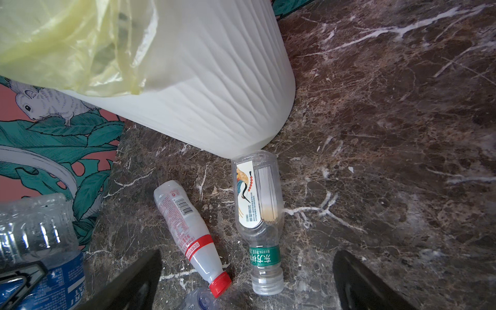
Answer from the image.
measured fingertip distance to the red-capped bottle @ column 185, row 223:
21.7 centimetres
measured fingertip distance to the green-banded bottle @ column 258, row 203:
11.9 centimetres
